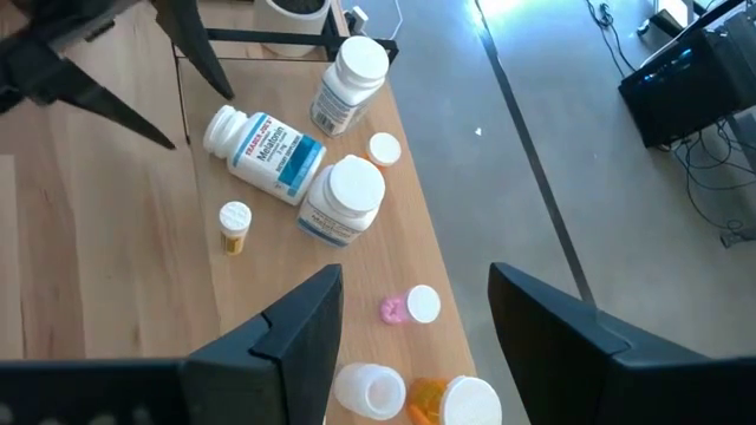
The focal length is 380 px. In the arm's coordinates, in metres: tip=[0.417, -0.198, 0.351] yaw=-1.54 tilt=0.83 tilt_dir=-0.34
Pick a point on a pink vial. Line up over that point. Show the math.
Pink vial: pixel (416, 306)
Going straight down, the gripper lands at: (273, 348)
Error right in the image ≈ 0.071 m
Error up in the image ≈ 0.019 m
Image right, in the arm's axes = (cos(yaw), sin(yaw)) = (cos(-1.54), sin(-1.54)) = (0.031, -1.000)
Image up, in the arm's axes = (-sin(yaw), cos(yaw)) = (1.000, 0.031)
Move = error right · image right + error up · image up = 0.071 · (0.031, -1.000) + 0.019 · (1.000, 0.031) = (0.021, -0.070) m
New position = tip + move = (0.417, -0.198) + (0.021, -0.070) = (0.438, -0.268) m
Distance to move = √(0.021² + (-0.070)²) = 0.073 m
Lined up before the move (within 0.02 m)? 0.073 ≥ 0.02, so no
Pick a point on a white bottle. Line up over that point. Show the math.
White bottle: pixel (274, 155)
Going straight down, the gripper lands at: (273, 348)
Error right in the image ≈ -0.036 m
Error up in the image ≈ 0.124 m
Image right, in the arm's axes = (cos(yaw), sin(yaw)) = (cos(-1.54), sin(-1.54)) = (0.031, -1.000)
Image up, in the arm's axes = (-sin(yaw), cos(yaw)) = (1.000, 0.031)
Move = error right · image right + error up · image up = -0.036 · (0.031, -1.000) + 0.124 · (1.000, 0.031) = (0.123, 0.040) m
New position = tip + move = (0.417, -0.198) + (0.123, 0.040) = (0.540, -0.158) m
Distance to move = √(0.123² + 0.040²) = 0.129 m
Lined up before the move (within 0.02 m)? 0.129 ≥ 0.02, so no
